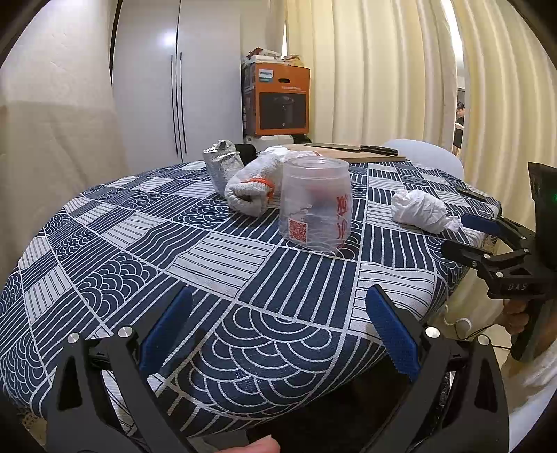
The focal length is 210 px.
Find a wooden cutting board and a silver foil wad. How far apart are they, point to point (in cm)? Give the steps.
Wooden cutting board: at (364, 156), depth: about 52.5 cm
Silver foil wad: at (223, 161), depth: about 27.2 cm
Offset across the image: about 32.7 cm
Depth offset = 52.5 - 27.2 = 25.3 cm
Straight-line distance = sqrt(offset across the image^2 + depth offset^2) = sqrt(32.7^2 + 25.3^2) = 41.3 cm
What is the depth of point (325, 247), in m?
0.183
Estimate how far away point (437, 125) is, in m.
0.663
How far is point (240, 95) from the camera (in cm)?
141.1
